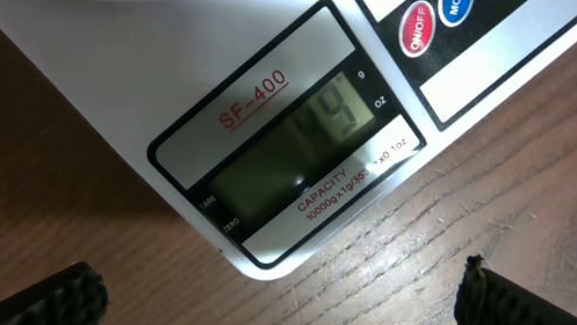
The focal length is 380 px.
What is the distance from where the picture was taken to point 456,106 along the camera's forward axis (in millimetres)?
119

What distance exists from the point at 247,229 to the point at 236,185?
0.015 meters

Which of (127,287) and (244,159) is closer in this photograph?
(244,159)

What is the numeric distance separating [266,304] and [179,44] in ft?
0.323

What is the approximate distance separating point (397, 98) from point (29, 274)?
0.139 meters

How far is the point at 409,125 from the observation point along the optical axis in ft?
0.388

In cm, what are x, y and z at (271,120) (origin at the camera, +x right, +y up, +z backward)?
(-0.5, 1.2, -11.0)

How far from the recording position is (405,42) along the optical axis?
0.110 metres

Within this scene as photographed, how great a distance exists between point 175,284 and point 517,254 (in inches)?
5.26

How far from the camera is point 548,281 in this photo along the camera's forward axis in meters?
0.155

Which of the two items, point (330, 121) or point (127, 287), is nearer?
point (330, 121)

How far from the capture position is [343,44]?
10.7 centimetres

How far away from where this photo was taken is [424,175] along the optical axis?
0.460ft

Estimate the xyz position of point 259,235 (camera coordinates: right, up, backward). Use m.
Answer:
(-0.009, -0.023, -0.119)

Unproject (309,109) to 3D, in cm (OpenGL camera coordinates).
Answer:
(0.6, 1.6, -11.1)

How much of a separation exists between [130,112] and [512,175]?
137 mm

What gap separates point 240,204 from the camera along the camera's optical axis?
116mm

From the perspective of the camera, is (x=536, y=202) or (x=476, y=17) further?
(x=536, y=202)

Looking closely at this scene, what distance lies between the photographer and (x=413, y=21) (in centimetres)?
10.9

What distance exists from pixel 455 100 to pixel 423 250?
60 mm

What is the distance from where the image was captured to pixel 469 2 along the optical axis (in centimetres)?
11.0
